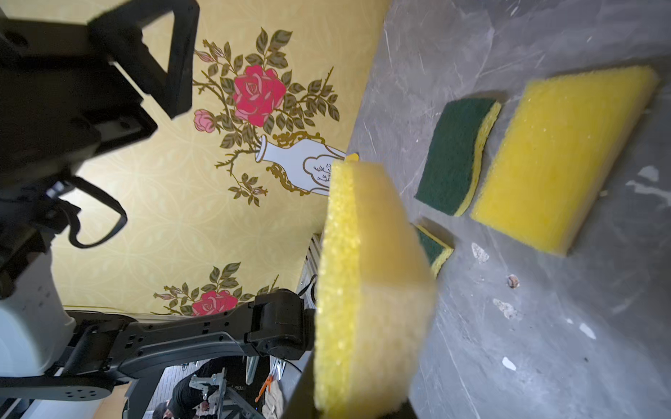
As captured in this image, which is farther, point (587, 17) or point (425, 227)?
point (425, 227)

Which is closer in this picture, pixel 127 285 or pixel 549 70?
pixel 549 70

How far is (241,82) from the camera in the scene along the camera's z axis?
55.1cm

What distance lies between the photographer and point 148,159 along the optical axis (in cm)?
54.7

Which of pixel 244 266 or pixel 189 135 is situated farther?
pixel 244 266

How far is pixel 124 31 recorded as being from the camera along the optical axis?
0.16 meters

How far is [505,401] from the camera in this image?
0.592 feet

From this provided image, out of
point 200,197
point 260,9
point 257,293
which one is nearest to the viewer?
point 260,9

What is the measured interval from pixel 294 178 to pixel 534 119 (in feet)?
1.77

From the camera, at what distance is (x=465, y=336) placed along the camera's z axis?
0.22 meters

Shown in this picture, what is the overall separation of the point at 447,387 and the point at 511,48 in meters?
0.32

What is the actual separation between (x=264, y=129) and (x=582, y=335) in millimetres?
609

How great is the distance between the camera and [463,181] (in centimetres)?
23.4

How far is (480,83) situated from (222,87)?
50.8 cm

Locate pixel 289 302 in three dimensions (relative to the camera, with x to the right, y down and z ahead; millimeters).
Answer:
(-72, 136, 382)

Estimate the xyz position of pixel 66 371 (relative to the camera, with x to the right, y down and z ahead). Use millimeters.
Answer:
(-336, 189, 316)

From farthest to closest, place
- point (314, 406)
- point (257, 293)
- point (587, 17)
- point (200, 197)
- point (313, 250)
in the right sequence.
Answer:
point (257, 293)
point (313, 250)
point (200, 197)
point (587, 17)
point (314, 406)

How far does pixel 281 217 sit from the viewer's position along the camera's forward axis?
681 mm

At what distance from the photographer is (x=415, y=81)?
0.39 meters

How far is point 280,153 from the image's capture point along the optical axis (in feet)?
2.04

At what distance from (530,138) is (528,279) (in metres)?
0.10

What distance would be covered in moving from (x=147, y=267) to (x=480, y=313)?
0.73m

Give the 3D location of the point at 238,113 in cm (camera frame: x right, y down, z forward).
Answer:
(-22.2, -20.6, 56.9)
